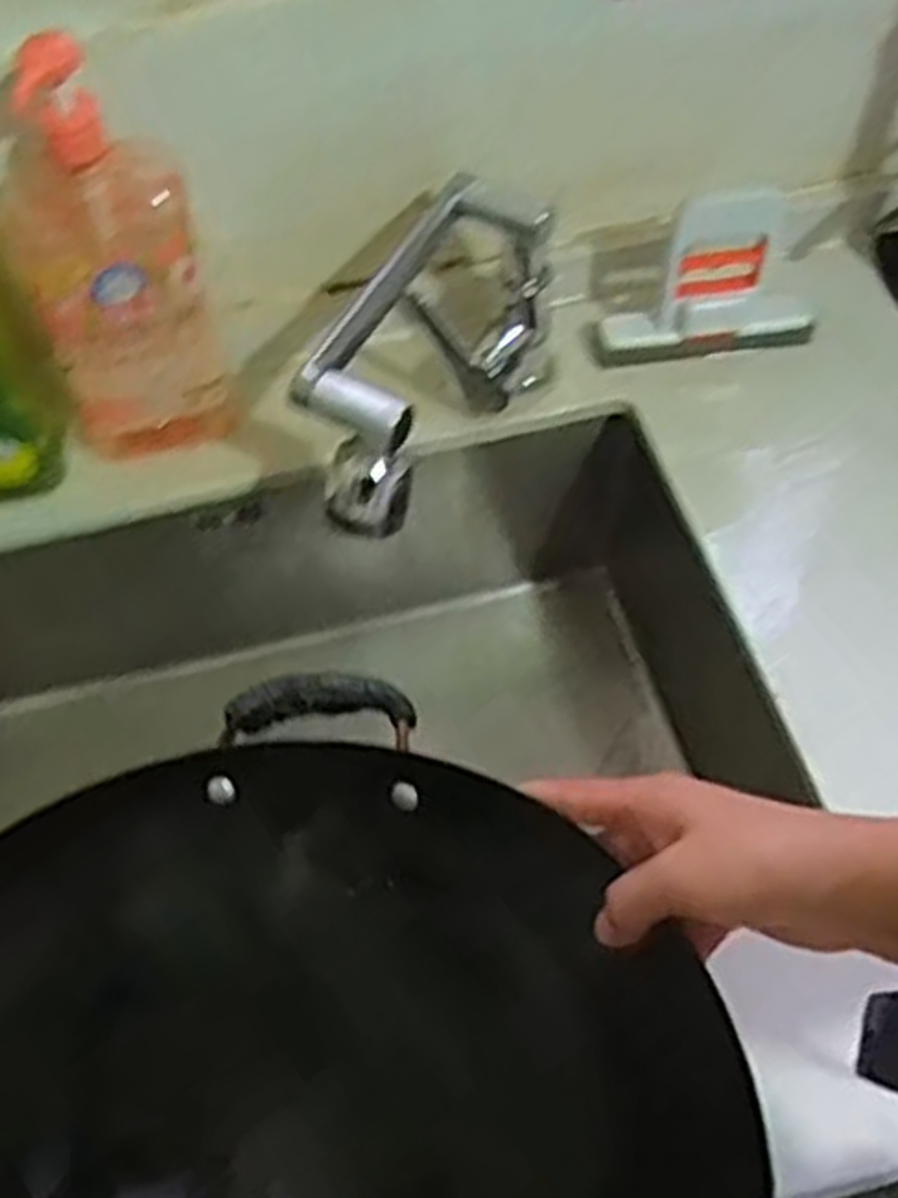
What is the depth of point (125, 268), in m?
0.691
